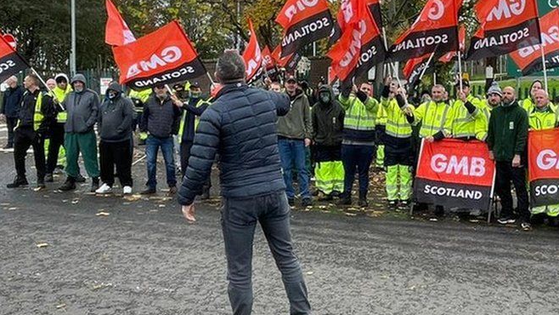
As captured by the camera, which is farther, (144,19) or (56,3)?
(56,3)

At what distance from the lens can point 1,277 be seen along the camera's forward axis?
260 inches

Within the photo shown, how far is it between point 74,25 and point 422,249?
29.8m

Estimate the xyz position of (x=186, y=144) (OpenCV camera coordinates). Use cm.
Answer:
(-155, -22, 1145)

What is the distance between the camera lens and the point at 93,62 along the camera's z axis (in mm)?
52915

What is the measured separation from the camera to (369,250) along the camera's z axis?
7522mm

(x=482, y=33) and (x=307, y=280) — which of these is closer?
(x=307, y=280)

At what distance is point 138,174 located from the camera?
14.4 metres

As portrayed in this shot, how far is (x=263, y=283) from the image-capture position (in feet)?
20.5

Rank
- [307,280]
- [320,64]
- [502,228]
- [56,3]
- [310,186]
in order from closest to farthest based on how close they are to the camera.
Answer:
[307,280] < [502,228] < [310,186] < [320,64] < [56,3]

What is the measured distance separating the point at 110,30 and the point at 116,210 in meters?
2.97

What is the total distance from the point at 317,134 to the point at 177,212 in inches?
106

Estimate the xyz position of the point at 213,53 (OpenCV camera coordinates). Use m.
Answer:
(-4.92, -7.80, 50.79)

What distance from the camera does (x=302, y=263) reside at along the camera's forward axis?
697 centimetres

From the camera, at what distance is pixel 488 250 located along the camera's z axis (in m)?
7.55

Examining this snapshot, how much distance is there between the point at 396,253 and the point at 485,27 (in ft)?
13.5

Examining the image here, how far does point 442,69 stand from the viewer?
19.3m

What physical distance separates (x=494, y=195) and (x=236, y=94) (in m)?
6.03

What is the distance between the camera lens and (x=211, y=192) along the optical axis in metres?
11.7

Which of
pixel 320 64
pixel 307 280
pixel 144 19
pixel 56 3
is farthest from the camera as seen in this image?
pixel 56 3

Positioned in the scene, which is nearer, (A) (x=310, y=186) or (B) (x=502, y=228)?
(B) (x=502, y=228)

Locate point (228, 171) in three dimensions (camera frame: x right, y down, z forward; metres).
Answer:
(-0.35, 0.10, 4.75)

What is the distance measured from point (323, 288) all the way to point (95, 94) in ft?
23.2
